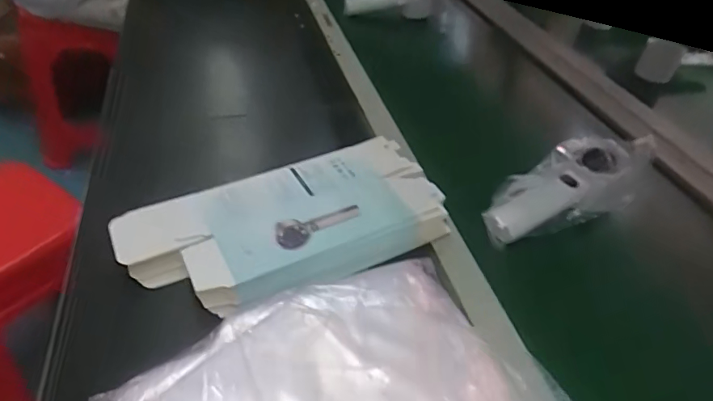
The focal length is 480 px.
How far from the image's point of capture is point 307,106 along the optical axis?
2.643ft

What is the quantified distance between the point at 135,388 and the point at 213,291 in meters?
0.081

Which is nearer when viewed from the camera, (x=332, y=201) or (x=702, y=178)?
(x=332, y=201)

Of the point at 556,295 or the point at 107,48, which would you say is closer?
the point at 556,295

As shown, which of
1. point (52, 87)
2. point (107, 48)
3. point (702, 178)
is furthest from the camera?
point (52, 87)

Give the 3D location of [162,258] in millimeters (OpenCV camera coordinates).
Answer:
(-153, 46, 377)

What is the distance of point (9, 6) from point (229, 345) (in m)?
1.468

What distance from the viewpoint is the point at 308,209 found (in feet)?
1.359

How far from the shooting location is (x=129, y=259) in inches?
14.68

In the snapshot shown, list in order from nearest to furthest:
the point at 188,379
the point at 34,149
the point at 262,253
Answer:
the point at 188,379 < the point at 262,253 < the point at 34,149

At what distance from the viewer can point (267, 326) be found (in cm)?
31.9

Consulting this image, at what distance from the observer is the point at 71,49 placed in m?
1.177

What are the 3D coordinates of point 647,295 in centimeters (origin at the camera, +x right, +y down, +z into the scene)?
(43.2, 14.1, 71.0)

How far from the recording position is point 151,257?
37.6cm

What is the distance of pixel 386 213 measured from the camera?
1.387ft

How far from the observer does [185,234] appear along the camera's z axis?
1.275ft

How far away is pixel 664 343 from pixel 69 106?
1403mm

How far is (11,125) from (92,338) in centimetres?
106.0

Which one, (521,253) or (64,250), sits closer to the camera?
(521,253)

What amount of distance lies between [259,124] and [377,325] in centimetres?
79.5

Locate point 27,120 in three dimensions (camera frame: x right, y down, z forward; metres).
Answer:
(-0.933, -0.228, 1.358)

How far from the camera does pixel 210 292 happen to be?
357mm

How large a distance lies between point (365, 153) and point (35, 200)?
61.3cm
